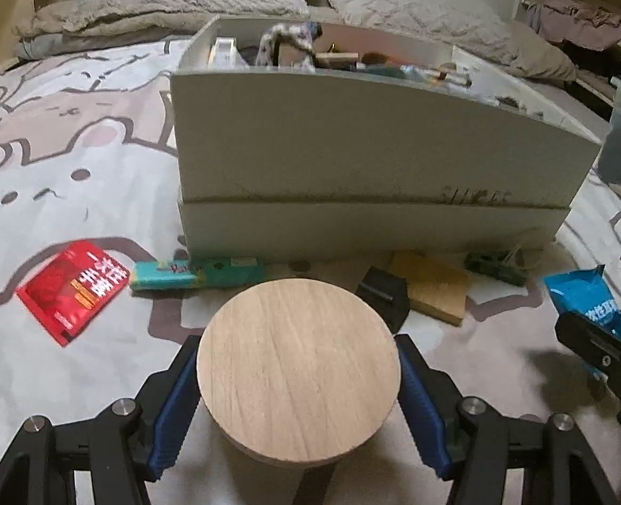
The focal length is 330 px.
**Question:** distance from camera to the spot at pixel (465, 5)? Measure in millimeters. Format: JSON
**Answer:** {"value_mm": 815}

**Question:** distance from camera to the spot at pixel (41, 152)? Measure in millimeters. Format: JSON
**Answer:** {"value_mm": 268}

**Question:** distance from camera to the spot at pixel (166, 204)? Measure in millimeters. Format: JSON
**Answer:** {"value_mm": 231}

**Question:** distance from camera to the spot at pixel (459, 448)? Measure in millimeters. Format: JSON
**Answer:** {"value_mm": 64}

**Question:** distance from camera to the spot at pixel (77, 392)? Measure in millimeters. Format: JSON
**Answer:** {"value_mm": 120}

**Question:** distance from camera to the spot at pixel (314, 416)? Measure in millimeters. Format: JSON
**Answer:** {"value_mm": 85}

